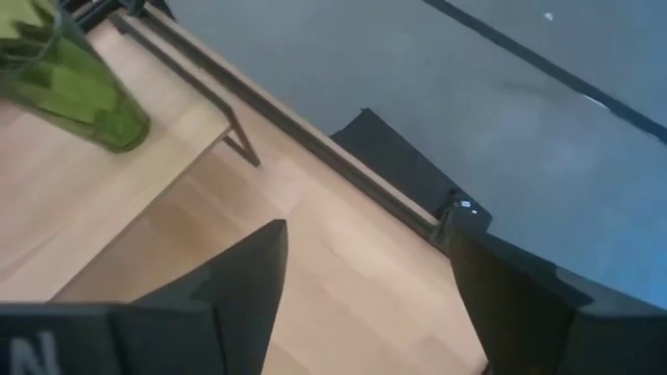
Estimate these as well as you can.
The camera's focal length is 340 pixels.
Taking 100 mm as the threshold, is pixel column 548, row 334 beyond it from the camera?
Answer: no
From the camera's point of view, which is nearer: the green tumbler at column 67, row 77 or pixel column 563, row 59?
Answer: The green tumbler at column 67, row 77 sits closer.
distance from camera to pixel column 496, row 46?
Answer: Roughly 159.3 cm from the viewpoint.
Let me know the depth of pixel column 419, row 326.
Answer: I'd estimate 45.4 cm.
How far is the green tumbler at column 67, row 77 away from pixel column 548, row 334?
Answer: About 34.2 cm apart.
